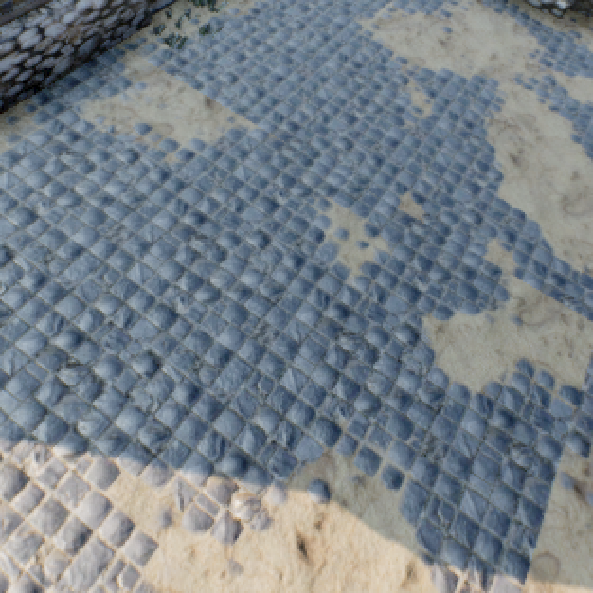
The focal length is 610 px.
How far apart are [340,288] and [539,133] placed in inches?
187

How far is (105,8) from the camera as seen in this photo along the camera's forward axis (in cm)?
774

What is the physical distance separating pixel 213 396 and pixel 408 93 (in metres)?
5.84

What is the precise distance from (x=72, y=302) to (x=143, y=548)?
243 centimetres

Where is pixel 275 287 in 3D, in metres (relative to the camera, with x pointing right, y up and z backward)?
(-0.24, 0.14, -6.85)

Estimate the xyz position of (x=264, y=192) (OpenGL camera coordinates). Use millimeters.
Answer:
(-414, 1348, -7551)

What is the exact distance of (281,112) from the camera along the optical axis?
8405mm

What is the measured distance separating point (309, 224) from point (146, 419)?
3027 millimetres

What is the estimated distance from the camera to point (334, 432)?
6.14 metres

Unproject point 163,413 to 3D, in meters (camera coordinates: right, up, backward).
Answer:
(-1.25, -1.06, -5.86)

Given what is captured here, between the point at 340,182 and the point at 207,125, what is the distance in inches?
77.3

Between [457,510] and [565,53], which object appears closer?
[457,510]

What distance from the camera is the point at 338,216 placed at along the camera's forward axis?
760 centimetres

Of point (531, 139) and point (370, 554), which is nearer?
point (370, 554)

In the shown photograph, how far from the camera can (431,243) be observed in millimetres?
7692

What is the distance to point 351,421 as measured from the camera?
6236 mm

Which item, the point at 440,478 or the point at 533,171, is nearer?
the point at 440,478

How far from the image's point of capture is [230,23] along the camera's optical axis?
9.30 metres

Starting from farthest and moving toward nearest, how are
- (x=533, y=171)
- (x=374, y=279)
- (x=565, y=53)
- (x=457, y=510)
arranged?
(x=565, y=53)
(x=533, y=171)
(x=374, y=279)
(x=457, y=510)

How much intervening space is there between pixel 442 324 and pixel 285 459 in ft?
7.95

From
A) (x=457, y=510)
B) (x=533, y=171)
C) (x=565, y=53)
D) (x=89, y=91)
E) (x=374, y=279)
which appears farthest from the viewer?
(x=565, y=53)

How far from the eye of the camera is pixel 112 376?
5.93m

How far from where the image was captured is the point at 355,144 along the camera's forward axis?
8370 millimetres
